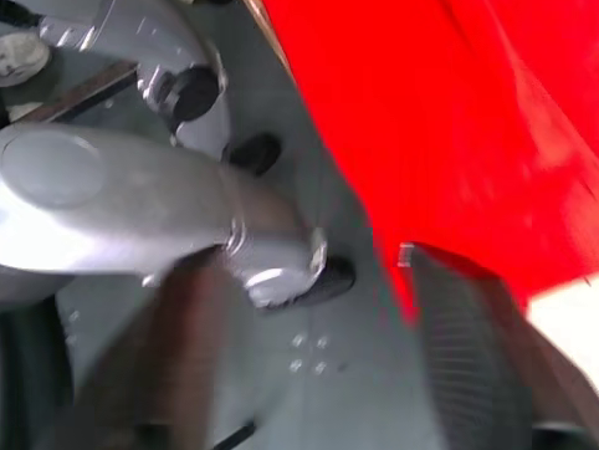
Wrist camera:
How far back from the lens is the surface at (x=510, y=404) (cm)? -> 6
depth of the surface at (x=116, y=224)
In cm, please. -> 28
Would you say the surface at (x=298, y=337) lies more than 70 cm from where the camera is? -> yes
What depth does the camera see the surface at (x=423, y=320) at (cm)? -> 10
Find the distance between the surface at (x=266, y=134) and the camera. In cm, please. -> 86
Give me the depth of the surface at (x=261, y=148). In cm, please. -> 88
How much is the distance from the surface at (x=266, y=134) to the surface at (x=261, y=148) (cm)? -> 3
